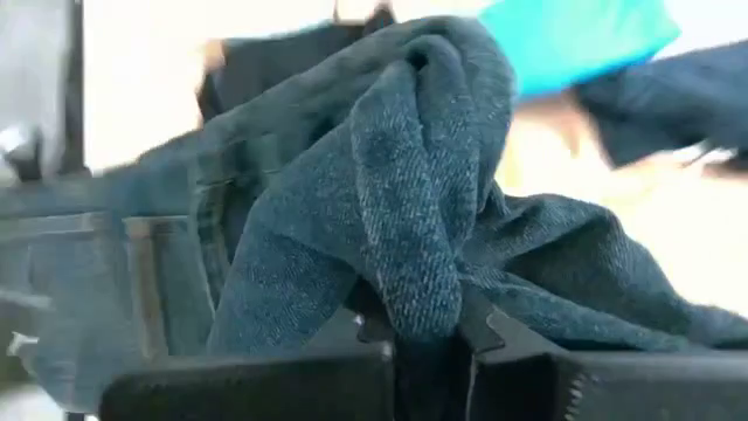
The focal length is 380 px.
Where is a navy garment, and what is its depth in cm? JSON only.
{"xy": [669, 104], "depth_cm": 24.9}
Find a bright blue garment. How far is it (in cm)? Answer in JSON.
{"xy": [567, 40], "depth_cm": 26.8}
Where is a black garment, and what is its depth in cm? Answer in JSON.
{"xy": [263, 60], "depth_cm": 35.0}
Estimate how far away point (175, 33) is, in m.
0.395
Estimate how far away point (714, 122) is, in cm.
23.7
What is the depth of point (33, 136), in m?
0.401
